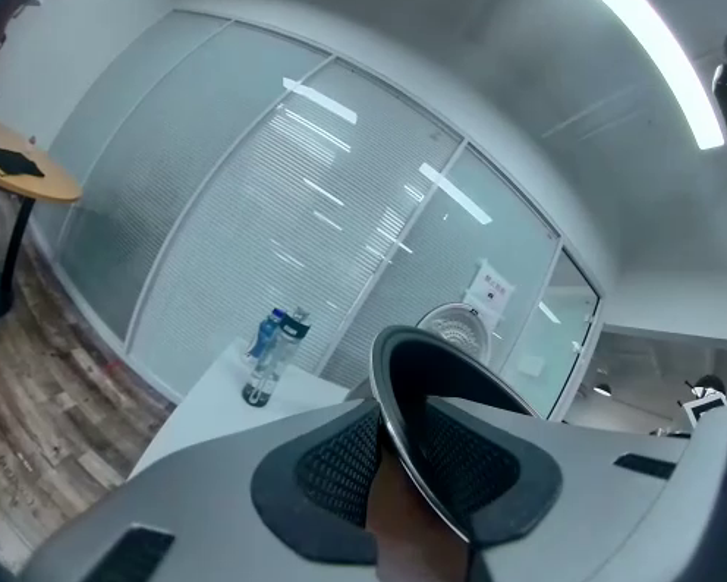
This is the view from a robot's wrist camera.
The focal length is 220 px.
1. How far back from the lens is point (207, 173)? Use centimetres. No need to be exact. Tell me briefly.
Measured from the camera, point (207, 173) is 106 centimetres away.
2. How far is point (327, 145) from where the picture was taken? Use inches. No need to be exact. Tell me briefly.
From the lens, point (327, 145) is about 45 inches away.
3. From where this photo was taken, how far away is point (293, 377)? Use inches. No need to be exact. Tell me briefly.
The distance between the lens and point (293, 377) is 29 inches.
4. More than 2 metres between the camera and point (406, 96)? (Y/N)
N
